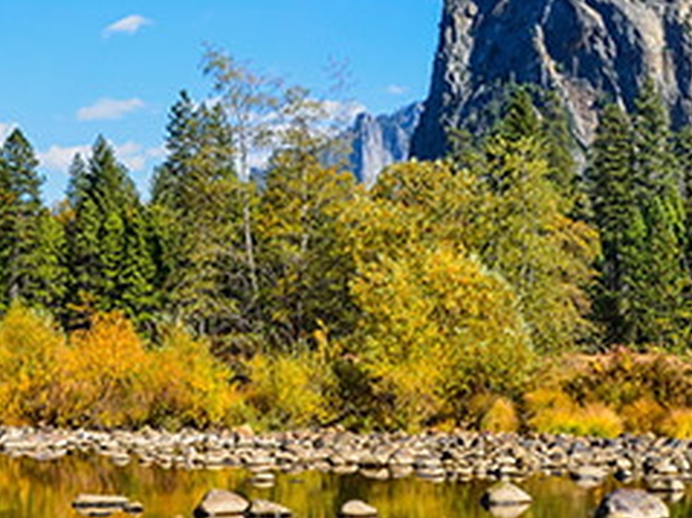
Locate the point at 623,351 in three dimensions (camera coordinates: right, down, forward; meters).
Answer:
(7.04, 2.43, 38.05)

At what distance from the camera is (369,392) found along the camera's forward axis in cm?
3429

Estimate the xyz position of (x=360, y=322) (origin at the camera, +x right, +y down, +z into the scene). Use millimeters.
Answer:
(290, 1578, 34709)

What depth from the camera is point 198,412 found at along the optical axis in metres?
33.3

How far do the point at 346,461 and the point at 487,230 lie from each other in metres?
22.9

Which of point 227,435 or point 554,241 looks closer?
point 227,435

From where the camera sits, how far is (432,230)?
43813 mm

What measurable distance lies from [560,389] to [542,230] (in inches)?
925

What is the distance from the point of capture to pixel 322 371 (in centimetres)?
3457

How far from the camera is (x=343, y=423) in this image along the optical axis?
34.3 m

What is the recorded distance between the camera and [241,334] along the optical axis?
40.5 metres

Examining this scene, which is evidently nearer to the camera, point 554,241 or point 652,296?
point 554,241

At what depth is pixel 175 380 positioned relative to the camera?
108ft

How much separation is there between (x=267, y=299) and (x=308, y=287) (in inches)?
58.7

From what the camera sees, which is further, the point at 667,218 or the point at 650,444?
the point at 667,218

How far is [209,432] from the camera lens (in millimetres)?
32496

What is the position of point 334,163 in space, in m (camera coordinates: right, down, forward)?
(-0.43, -2.94, 43.12)

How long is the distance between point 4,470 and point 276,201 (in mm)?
18462

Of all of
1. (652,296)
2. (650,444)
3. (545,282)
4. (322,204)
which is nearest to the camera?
(650,444)

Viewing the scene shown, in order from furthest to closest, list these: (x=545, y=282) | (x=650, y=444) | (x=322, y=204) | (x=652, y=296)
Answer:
(x=652, y=296) > (x=545, y=282) > (x=322, y=204) > (x=650, y=444)

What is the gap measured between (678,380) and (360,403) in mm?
7393

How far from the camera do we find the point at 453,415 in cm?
3438

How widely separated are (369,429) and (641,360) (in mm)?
7612
